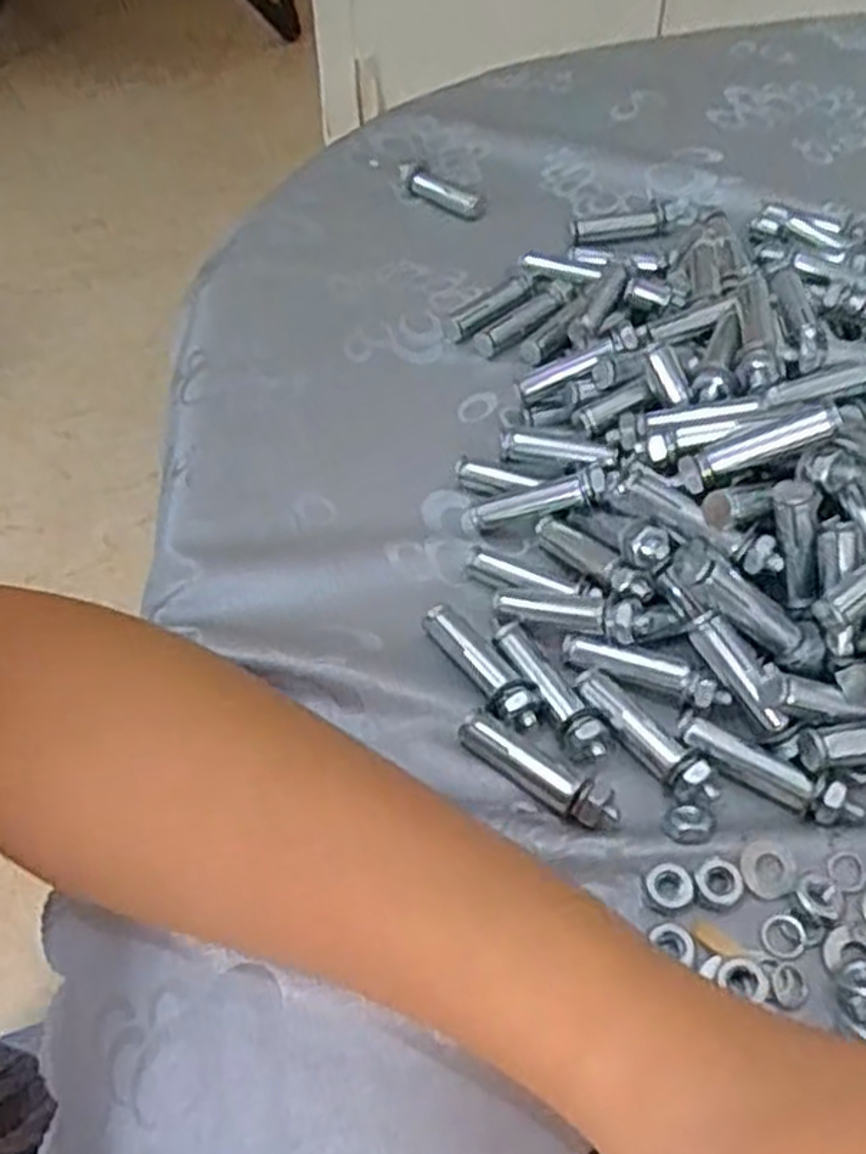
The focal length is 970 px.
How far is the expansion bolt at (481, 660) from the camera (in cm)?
32.1
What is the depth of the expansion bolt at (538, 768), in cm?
29.7
